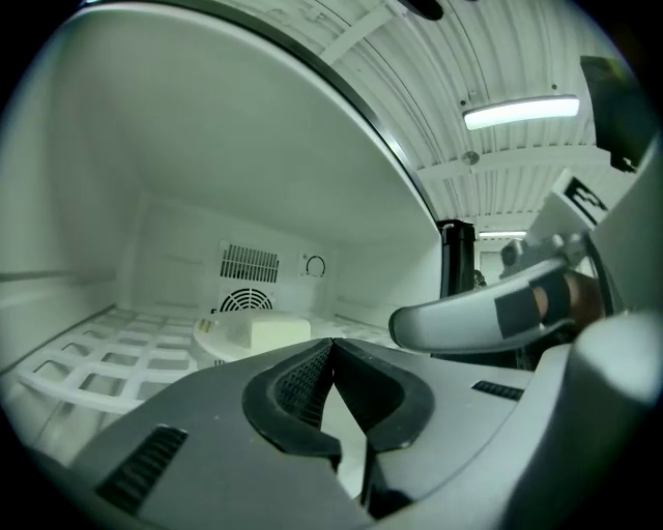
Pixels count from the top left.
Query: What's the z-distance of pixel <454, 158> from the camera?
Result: Somewhere near 6.0 ft.
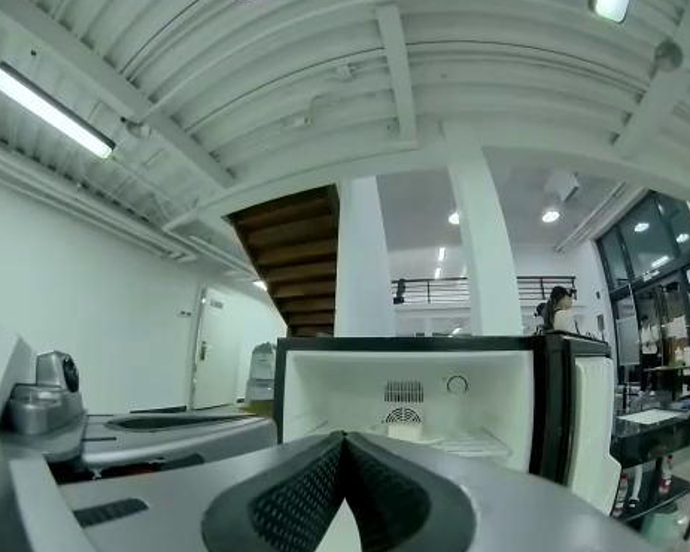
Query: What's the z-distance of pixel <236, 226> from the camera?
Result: Somewhere near 9.4 ft.
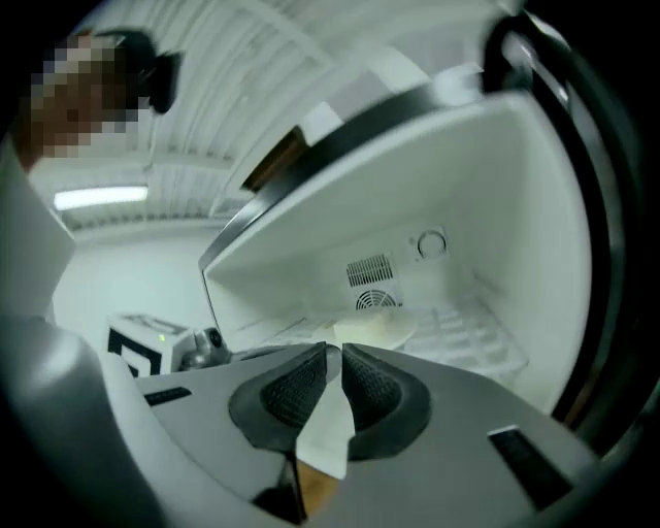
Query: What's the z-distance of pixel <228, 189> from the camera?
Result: Somewhere near 7.1 ft.
